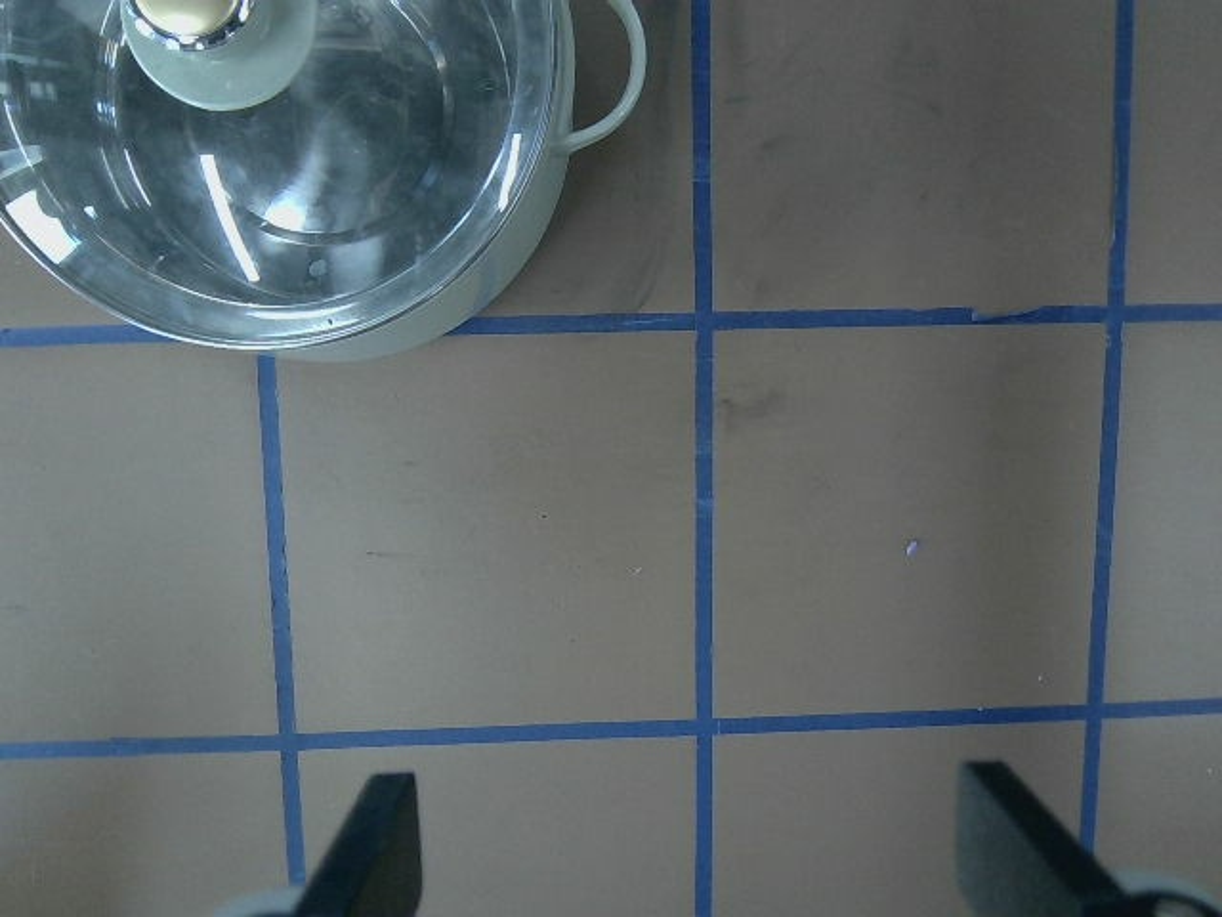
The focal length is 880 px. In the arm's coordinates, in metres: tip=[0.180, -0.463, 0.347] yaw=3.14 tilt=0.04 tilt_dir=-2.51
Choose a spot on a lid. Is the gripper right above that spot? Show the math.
Lid: at (231, 209)
Going straight down, the gripper lands at: (618, 519)
Error right in the picture ≈ -0.165 m
Error up in the picture ≈ 0.153 m
Picture right, in the arm's axes = (cos(yaw), sin(yaw)) = (cos(3.14), sin(3.14)) = (-1.000, 0.002)
Picture up, in the arm's axes = (-sin(yaw), cos(yaw)) = (-0.002, -1.000)
Move = error right * picture right + error up * picture up = -0.165 * (-1.000, 0.002) + 0.153 * (-0.002, -1.000) = (0.165, -0.153) m
Target = tip + move = (0.180, -0.463) + (0.165, -0.153) = (0.345, -0.616) m
Length of the move = sqrt(0.165^2 + (-0.153)^2) = 0.225 m
Lined up (within 0.02 m)? 0.225 >= 0.02, so no
